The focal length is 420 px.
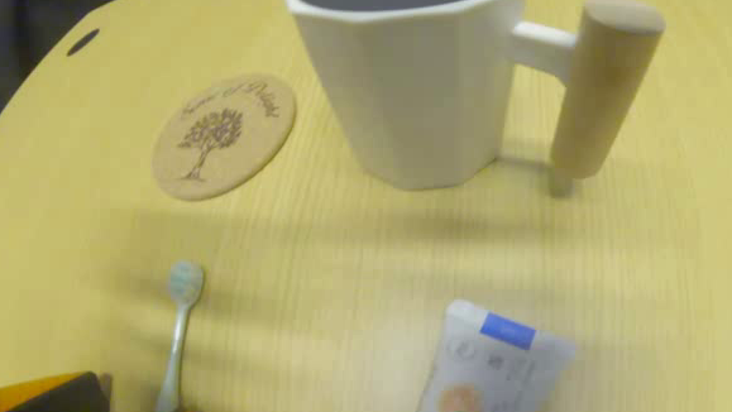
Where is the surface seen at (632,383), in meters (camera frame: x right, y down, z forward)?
(0.105, 0.076, 0.126)

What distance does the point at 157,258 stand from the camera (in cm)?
20.0

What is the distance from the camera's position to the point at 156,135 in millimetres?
247

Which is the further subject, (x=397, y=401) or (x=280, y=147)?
(x=280, y=147)

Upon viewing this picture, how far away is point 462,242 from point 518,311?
1.62 inches

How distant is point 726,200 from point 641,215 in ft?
0.191

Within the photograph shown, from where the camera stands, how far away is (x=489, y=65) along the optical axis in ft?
0.412

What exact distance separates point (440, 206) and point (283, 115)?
107 millimetres

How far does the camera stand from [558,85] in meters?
0.212

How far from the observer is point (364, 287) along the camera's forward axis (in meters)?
0.170

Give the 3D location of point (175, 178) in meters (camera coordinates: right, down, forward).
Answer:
(-0.109, -0.023, 0.222)

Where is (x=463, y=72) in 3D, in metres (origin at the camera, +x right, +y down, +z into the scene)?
(0.028, -0.050, 0.125)

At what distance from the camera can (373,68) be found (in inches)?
4.85

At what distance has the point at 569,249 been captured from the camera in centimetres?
16.1

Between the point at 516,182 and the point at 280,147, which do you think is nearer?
the point at 516,182

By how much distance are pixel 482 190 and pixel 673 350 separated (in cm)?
11.7

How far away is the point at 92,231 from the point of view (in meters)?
0.222

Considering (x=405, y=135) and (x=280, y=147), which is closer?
(x=405, y=135)

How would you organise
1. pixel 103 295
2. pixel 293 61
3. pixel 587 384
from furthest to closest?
pixel 293 61, pixel 103 295, pixel 587 384

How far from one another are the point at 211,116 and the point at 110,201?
8.6 centimetres

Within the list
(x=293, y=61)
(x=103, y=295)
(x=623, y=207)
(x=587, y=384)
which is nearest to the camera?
(x=587, y=384)

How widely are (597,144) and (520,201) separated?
5.3 centimetres

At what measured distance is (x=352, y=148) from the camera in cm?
19.1
